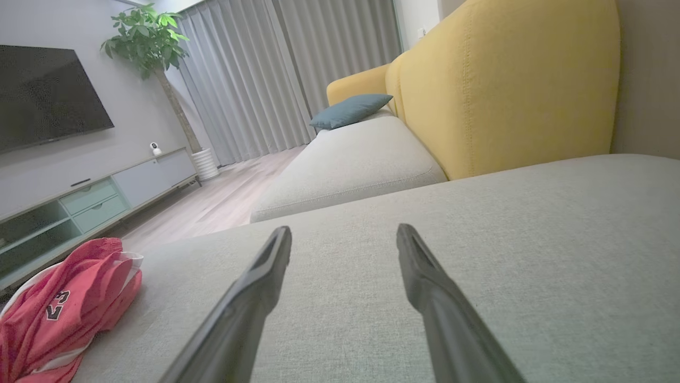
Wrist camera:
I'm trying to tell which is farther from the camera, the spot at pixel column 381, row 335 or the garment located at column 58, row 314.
garment located at column 58, row 314
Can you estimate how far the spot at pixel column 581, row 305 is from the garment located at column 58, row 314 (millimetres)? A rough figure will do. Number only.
521
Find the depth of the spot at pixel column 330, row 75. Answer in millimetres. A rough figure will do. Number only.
3467
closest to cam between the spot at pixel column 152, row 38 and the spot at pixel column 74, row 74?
spot at pixel column 74, row 74
